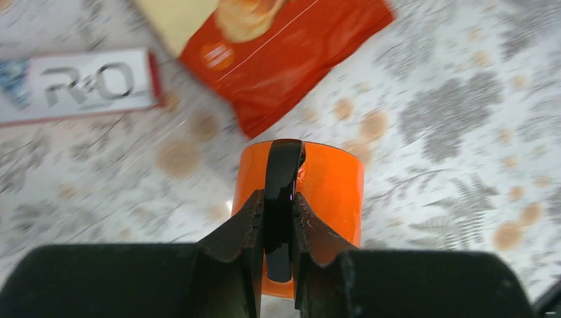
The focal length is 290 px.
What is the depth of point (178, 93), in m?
0.268
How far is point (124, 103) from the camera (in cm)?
22.4
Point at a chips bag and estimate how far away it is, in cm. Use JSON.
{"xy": [260, 48], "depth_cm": 25.0}
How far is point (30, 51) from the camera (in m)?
0.244
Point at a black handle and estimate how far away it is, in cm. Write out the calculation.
Pixel: (287, 154)
Edge pixels: (272, 279), (288, 139)
Apparent size = √((288 - 272)² + (279 - 139)²) = 141 px
True size ≈ 6.6 cm
Depth = focal length · true size / apparent size = 290 · 6.6 / 141 = 13.6 cm
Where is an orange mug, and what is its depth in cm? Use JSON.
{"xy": [330, 175], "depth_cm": 16.1}
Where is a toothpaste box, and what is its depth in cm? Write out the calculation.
Pixel: (59, 86)
Edge pixels: (74, 54), (81, 115)
Apparent size = √((81 - 74)² + (115 - 54)²) = 61 px
True size ≈ 4.6 cm
Depth = focal length · true size / apparent size = 290 · 4.6 / 61 = 21.9 cm
